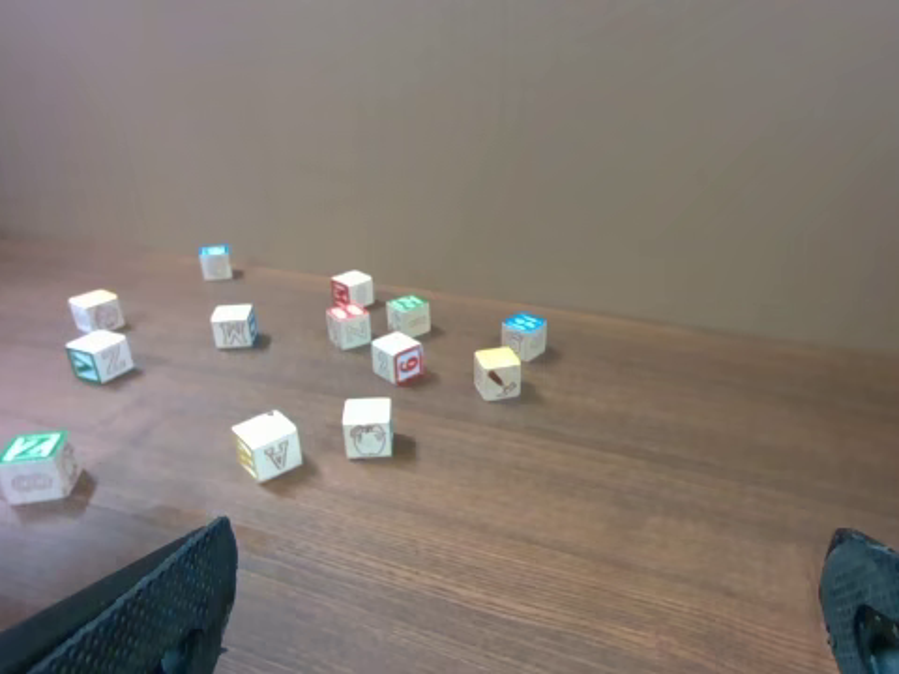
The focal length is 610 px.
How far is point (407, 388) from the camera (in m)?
0.494
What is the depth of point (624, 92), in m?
0.548
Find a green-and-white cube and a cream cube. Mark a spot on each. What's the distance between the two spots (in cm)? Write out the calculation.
Green-and-white cube: pixel (38, 470), depth ≈ 35.3 cm
Cream cube: pixel (266, 433), depth ≈ 38.2 cm
Offset in the image plane ≈ 12.4 cm
Depth offset = 38.2 − 35.3 = 2.9 cm
Distance = √(offset in the image plane² + depth offset²) = √(12.4² + 2.9²) = 12.7 cm
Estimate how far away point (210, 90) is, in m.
0.659
